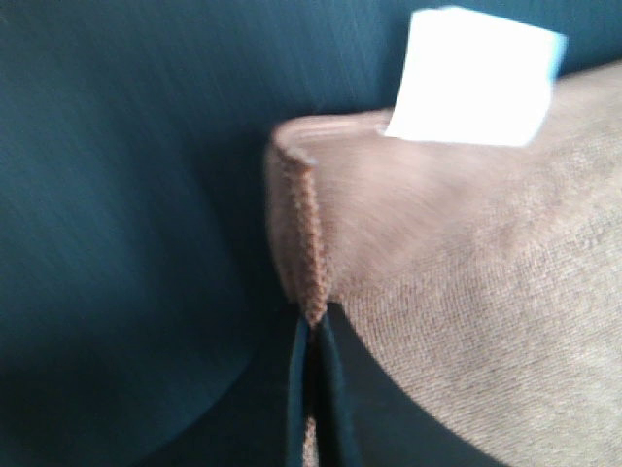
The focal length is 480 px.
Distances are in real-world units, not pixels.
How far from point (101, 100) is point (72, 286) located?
4.9 cm

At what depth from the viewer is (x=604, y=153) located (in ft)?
0.500

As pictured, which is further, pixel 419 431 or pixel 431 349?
pixel 431 349

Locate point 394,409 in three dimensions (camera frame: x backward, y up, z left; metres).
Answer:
(-0.074, -0.030, -0.013)

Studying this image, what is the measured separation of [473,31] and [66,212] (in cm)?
12.4

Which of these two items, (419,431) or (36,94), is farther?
(36,94)

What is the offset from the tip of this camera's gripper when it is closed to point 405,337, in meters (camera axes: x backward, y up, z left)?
(-0.019, -0.004, -0.028)

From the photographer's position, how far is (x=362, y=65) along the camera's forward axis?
13.6 cm

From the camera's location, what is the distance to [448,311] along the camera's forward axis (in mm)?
142

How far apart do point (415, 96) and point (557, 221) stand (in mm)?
60

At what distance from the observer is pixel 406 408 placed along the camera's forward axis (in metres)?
0.074

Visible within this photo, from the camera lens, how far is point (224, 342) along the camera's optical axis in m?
0.132

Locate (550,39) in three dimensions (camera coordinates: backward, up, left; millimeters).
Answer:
(-149, 53, -74)

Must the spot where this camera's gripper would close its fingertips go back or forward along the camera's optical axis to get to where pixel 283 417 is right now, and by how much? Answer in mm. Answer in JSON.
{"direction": "back", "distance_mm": 50}

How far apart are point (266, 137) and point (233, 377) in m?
0.067

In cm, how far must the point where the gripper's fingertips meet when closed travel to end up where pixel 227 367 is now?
2.7

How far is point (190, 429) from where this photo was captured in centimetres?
6.8

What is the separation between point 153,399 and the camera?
0.129 meters

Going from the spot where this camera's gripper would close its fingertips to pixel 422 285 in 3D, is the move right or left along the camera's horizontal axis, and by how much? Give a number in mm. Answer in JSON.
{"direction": "right", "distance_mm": 33}

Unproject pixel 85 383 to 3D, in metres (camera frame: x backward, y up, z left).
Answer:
(-0.125, -0.044, 0.058)

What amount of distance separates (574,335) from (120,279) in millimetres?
137

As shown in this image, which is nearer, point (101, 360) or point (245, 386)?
point (245, 386)

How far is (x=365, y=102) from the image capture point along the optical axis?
0.448ft

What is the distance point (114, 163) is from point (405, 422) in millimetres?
96

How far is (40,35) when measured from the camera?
0.121m
